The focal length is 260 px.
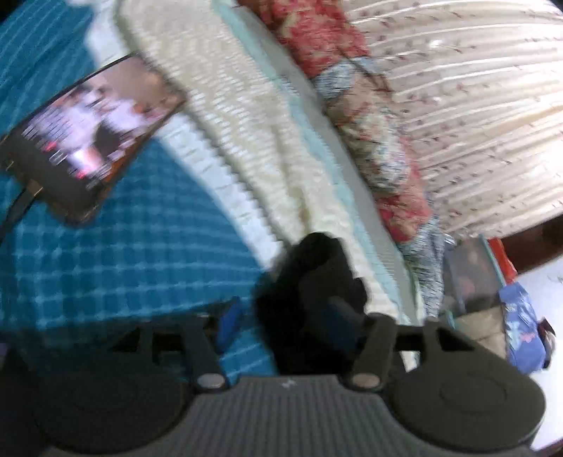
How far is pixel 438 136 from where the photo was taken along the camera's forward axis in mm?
1193

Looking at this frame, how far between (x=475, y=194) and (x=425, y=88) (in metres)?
0.74

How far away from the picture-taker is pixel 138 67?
0.463 feet

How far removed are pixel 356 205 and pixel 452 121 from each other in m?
1.07

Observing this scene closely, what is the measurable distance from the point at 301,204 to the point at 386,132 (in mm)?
558

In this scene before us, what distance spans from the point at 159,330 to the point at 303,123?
0.43 metres

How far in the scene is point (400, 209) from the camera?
79.1cm

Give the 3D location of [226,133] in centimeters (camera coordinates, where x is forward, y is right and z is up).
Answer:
(21.6, -5.4, 9.5)

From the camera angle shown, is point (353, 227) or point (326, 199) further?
point (353, 227)

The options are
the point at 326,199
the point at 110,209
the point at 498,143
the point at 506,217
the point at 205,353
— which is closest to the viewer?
the point at 205,353

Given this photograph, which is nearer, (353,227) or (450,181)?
(353,227)

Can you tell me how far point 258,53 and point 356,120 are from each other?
33.3 cm

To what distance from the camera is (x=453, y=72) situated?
925 millimetres

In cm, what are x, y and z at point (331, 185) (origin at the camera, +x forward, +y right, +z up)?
(45.1, 7.7, 9.9)

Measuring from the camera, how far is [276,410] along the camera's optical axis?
5.0cm

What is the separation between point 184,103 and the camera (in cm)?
17.8

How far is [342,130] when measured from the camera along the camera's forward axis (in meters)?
0.64

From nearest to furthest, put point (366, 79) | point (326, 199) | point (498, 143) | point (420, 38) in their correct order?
point (326, 199) < point (366, 79) < point (420, 38) < point (498, 143)

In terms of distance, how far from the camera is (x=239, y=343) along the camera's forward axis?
145 mm

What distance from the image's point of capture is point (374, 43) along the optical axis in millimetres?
942

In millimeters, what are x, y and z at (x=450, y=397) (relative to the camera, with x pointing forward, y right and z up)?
(47, 40, -39)

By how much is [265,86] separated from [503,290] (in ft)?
4.53

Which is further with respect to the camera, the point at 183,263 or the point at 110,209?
the point at 183,263
